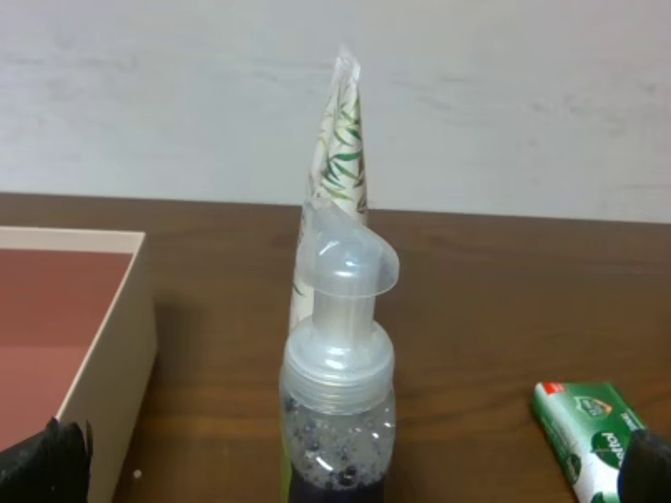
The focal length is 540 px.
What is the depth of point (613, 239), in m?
0.610
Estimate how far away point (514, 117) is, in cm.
57.7
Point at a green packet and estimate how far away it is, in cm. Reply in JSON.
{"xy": [587, 419], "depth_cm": 31.6}
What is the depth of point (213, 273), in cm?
47.8
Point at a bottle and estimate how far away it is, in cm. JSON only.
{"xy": [336, 376], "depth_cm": 18.4}
